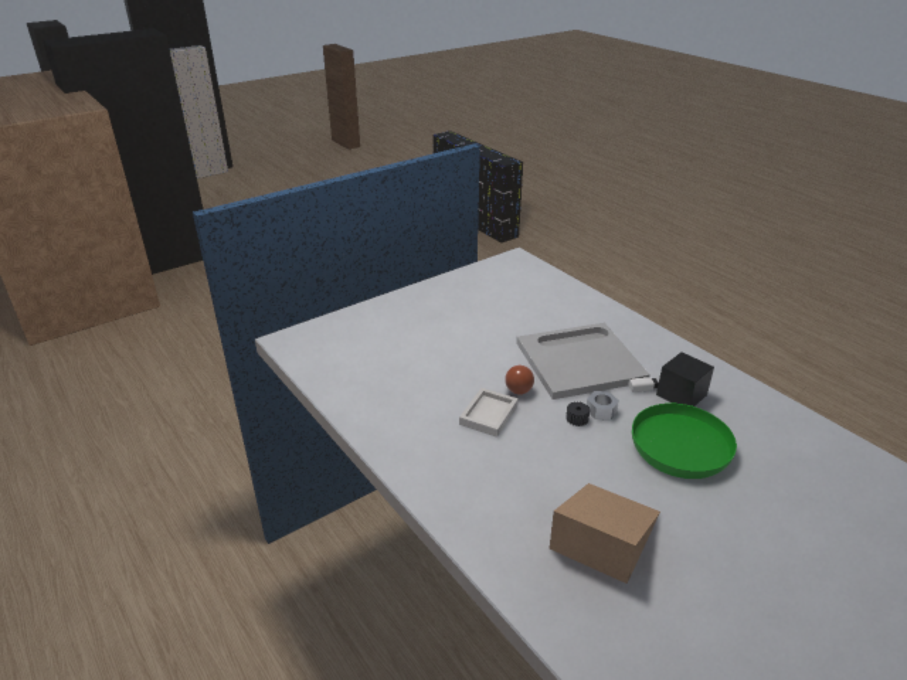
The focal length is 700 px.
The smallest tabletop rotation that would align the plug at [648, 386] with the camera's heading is 82°.
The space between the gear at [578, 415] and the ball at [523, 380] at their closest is 62 millimetres.
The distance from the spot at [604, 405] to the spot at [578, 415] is 43 millimetres.
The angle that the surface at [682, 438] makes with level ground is 0°.
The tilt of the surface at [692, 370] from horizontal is 1°.
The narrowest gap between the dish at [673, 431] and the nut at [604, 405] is 33 millimetres.
